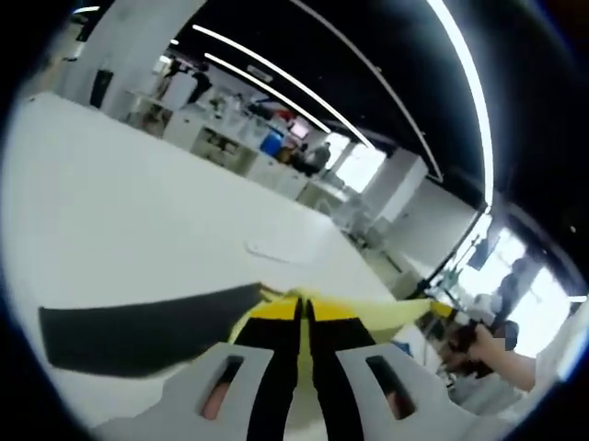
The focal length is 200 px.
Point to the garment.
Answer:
(382, 312)

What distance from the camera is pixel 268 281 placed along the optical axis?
462 millimetres

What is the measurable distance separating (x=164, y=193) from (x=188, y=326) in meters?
0.407

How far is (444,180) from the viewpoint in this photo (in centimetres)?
400.9

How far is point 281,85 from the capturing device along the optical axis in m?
5.474

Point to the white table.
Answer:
[120,211]

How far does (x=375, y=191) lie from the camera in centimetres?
447.5

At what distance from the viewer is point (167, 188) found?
1.628 ft

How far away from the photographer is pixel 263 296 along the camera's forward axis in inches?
15.76

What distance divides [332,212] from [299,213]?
138.7cm

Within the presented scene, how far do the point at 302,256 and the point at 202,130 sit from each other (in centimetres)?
208.3

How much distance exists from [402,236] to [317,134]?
475.2cm

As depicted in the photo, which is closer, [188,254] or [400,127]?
[188,254]

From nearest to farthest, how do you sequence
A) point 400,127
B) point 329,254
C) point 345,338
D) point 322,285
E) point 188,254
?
point 345,338, point 188,254, point 322,285, point 329,254, point 400,127

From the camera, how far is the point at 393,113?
10.884 ft

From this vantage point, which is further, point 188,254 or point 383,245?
point 383,245

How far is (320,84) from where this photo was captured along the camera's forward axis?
4013 millimetres

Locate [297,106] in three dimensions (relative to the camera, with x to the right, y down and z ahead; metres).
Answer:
(-0.168, -4.013, 6.375)

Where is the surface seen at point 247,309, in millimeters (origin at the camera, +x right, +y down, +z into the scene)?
(-109, 185, 343)
